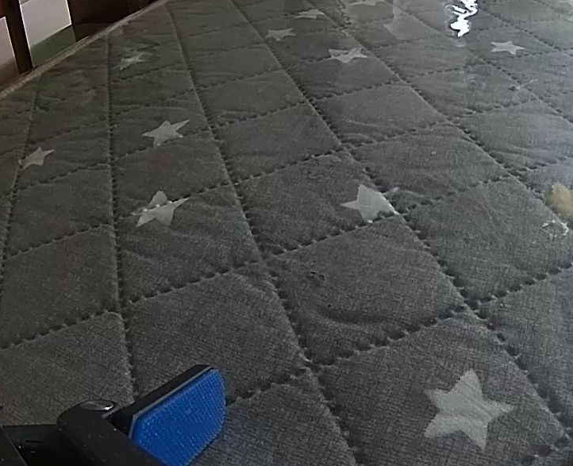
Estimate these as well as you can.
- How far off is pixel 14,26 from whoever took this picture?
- 210.6 cm
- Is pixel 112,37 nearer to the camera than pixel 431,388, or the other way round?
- Pixel 431,388
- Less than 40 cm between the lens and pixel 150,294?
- Yep
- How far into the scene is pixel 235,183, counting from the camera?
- 24.9 cm
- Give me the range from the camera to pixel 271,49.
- 36.9 cm
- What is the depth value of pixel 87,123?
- 32.2 cm
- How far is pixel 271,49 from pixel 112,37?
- 16.2 cm
